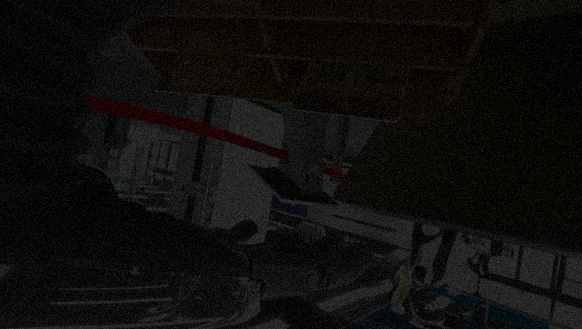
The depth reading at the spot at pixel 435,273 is 1.76m.
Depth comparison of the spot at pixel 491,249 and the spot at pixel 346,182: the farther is the spot at pixel 491,249.
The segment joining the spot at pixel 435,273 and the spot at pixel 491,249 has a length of 2.48m.
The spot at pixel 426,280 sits 1.70m from the camera.
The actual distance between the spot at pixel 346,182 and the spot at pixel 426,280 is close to 1.79m.
